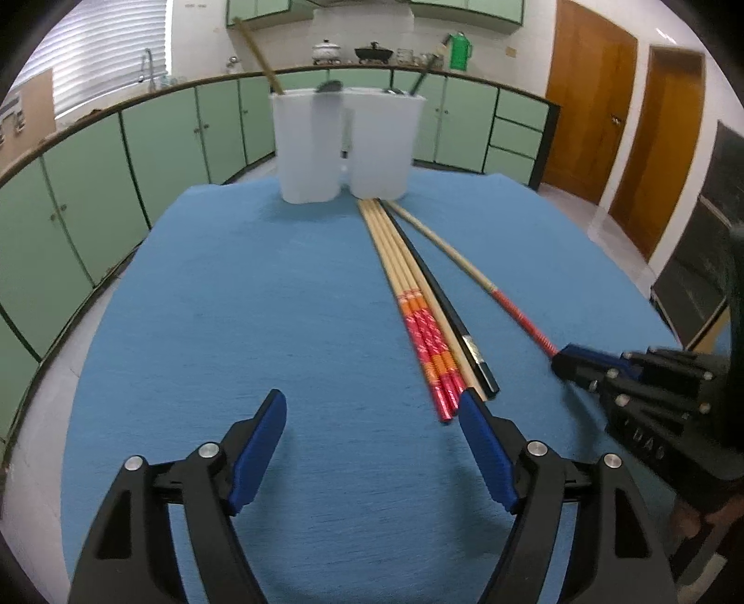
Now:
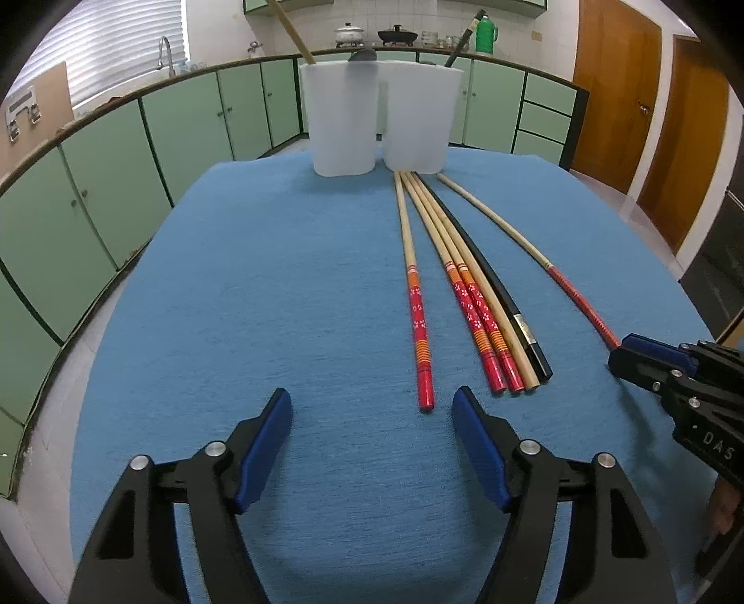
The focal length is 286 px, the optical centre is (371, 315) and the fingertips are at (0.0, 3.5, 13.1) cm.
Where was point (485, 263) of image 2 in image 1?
[437, 288]
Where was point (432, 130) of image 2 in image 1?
[394, 158]
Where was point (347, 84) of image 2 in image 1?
[313, 115]
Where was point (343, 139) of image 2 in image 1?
[309, 167]
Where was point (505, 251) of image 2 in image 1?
[455, 277]
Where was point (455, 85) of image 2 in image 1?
[416, 114]
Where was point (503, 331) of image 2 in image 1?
[452, 352]
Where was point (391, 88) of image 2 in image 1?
[356, 118]
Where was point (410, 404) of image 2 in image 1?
[376, 420]
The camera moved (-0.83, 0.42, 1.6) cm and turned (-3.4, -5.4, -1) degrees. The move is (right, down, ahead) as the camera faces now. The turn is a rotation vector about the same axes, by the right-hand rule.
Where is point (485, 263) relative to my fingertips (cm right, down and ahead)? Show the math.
In image 1: (437, 288)
Lens distortion: too large to triangulate
Estimated depth: about 17.1 cm
Right of the camera: about 7.3 cm
Down from the camera: about -3.4 cm
Offset = (right, down, depth) - fingertips = (7.3, -3.4, 17.1) - (0.0, 3.5, 13.1) = (7.3, -6.9, 4.0) cm
Would the fingertips close on that exact spot? no
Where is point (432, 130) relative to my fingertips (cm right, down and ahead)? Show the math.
In image 1: (394, 158)
Lens distortion: too large to triangulate
Estimated depth: about 23.0 cm
Right of the camera: about 5.9 cm
Down from the camera: about -18.0 cm
Offset = (right, down, depth) - fingertips = (5.9, -18.0, 23.0) - (0.0, 3.5, 13.1) = (5.9, -21.5, 9.9) cm
Would the fingertips close on that exact spot? no
